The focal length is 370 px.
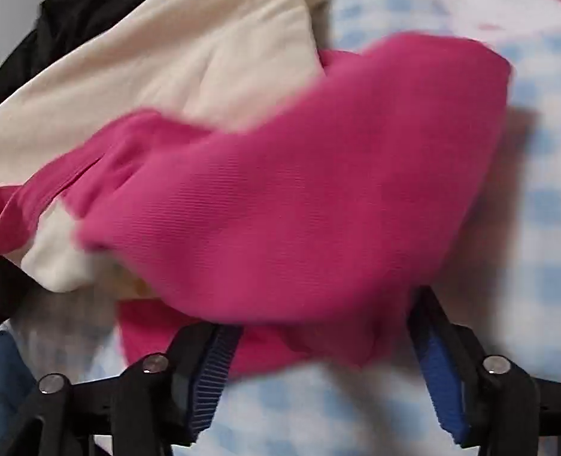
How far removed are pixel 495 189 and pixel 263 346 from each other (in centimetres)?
11.8

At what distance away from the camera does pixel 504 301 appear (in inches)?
4.60

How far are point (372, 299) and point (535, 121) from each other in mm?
113

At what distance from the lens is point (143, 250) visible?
100 millimetres

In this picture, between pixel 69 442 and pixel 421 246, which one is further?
pixel 421 246

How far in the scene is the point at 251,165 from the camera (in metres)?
0.098

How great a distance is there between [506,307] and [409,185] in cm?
6.8

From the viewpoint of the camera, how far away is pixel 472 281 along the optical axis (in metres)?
0.127

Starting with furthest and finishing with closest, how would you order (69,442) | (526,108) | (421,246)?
(526,108), (421,246), (69,442)

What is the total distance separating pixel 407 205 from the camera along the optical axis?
0.093m

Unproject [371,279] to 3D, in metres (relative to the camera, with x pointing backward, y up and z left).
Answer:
(-0.091, -0.013, -0.023)

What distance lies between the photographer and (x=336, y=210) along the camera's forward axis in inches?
3.77

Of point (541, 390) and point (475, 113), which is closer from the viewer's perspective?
point (541, 390)

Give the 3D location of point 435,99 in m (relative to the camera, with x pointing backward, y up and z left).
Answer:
(-0.096, 0.037, -0.045)

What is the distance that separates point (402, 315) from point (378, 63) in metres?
0.077

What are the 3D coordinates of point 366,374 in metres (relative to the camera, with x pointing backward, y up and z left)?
(-0.135, -0.059, -0.033)

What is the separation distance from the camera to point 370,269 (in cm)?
9.1

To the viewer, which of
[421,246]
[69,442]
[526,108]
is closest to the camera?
[69,442]

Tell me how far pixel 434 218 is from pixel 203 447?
0.157 metres

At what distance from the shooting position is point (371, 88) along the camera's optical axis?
9.8 cm

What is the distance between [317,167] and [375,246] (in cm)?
2.6

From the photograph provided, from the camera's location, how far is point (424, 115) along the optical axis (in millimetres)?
95

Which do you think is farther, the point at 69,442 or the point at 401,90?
the point at 401,90
